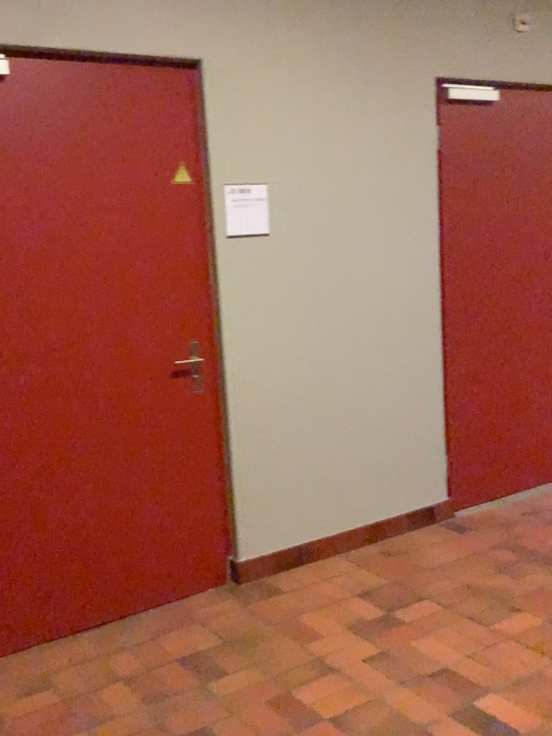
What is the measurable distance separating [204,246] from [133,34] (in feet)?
2.79

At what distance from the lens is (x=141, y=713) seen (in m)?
2.49

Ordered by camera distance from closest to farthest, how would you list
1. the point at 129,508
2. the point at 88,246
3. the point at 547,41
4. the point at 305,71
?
the point at 88,246, the point at 129,508, the point at 305,71, the point at 547,41

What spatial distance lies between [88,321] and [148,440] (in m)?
0.55

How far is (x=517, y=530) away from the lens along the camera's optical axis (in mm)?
3843

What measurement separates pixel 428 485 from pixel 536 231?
5.04 ft

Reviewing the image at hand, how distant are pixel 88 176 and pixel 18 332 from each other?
25.4 inches

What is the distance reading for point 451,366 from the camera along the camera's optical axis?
162 inches

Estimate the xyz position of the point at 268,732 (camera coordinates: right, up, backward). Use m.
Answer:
(-0.02, -1.08, -2.37)

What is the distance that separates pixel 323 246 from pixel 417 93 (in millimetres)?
919

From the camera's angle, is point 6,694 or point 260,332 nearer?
point 6,694

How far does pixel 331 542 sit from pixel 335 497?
0.70ft

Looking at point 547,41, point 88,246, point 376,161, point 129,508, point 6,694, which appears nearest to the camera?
point 6,694

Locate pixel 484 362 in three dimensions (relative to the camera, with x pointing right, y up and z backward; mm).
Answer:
(1111, 28, -4264)

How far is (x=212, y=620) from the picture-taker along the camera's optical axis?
3.09 meters

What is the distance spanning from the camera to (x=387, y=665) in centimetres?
271

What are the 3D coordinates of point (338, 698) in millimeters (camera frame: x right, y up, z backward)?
(198, -1044, -2522)

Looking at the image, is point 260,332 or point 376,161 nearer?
point 260,332

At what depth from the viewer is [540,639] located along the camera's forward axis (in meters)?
2.81

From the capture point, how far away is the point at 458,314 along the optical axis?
4106 mm

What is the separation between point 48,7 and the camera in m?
2.77

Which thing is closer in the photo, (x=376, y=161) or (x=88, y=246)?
(x=88, y=246)

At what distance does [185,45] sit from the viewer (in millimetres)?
3090
